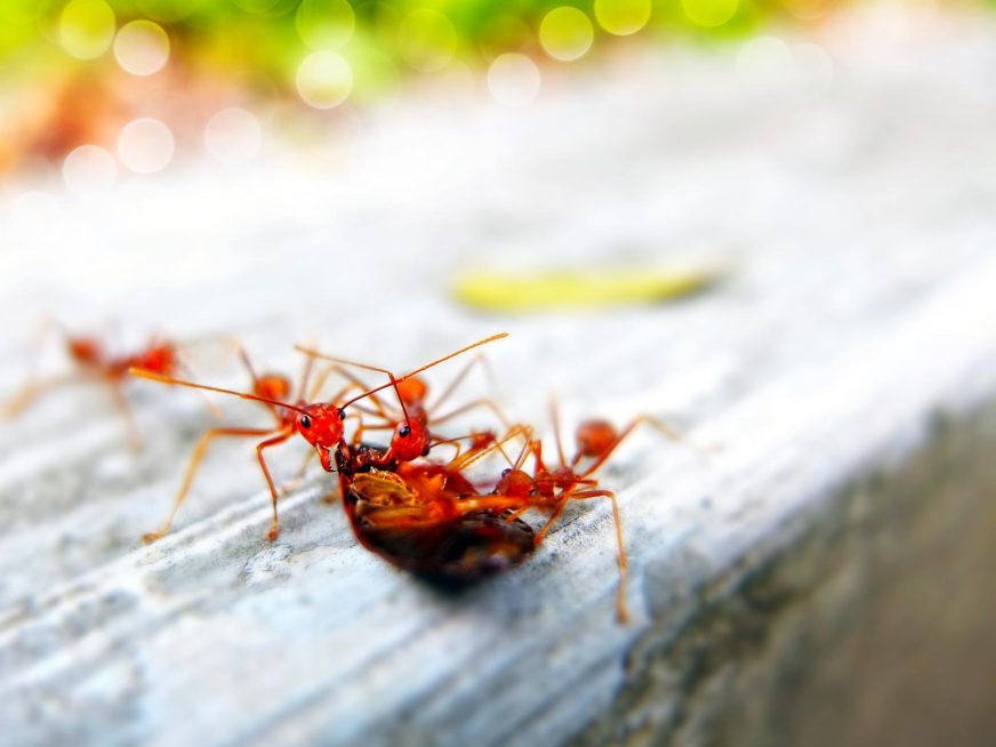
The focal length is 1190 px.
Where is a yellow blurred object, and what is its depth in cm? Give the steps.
Pixel: (577, 288)
Endpoints: (456, 292), (713, 279)
Span in the image = √((713 − 456)² + (292 − 279)²) = 257 px
Actual span ≈ 1.3 cm
Distance from the camera = focal length × actual span / span in the image = 1190 × 1.3 / 257 = 6.0 cm
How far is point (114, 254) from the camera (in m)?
0.072
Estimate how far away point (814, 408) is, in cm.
4.8
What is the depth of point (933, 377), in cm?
4.9
